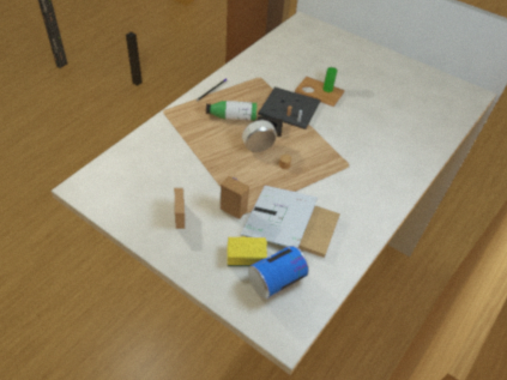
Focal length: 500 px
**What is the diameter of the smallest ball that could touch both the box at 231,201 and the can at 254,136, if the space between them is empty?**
16.2 centimetres

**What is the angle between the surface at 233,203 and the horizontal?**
90 degrees

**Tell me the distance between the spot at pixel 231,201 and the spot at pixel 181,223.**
12.5 centimetres

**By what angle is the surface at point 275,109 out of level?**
1 degree

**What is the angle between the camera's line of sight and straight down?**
42 degrees

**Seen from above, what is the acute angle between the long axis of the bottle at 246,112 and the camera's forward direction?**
87 degrees

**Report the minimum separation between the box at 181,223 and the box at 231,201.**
8.3 centimetres

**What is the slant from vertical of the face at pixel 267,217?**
81 degrees

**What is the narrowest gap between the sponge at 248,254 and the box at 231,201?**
7.4 centimetres

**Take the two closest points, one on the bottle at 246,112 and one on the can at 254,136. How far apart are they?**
7.5 centimetres

